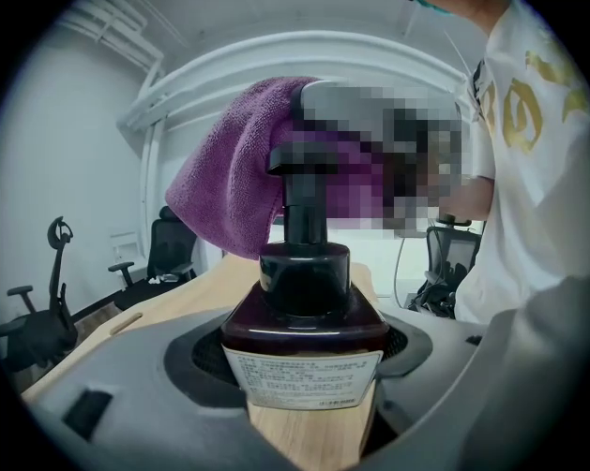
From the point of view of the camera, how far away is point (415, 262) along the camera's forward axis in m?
1.30

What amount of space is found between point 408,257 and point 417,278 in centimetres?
34.5

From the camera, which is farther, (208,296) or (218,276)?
(218,276)

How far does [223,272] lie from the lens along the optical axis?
0.57 metres

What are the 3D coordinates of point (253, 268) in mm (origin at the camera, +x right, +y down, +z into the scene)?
(-194, 155, 646)

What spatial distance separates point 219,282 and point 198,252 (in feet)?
3.40

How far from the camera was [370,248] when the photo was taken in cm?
132.5

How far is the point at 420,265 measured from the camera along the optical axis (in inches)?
50.88

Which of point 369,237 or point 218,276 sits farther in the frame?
point 369,237

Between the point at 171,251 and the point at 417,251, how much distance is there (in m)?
2.45

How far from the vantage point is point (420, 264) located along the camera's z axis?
1.29 m

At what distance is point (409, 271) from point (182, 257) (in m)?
2.29

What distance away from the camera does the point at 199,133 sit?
3.472ft

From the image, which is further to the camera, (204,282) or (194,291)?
(204,282)

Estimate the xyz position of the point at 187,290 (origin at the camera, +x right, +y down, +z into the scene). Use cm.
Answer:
(-37.5, 19.3, 41.0)

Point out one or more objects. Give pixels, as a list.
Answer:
- dark dispenser [303, 308]

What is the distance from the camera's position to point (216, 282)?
0.49 meters

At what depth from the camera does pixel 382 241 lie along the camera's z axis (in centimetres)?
129.6
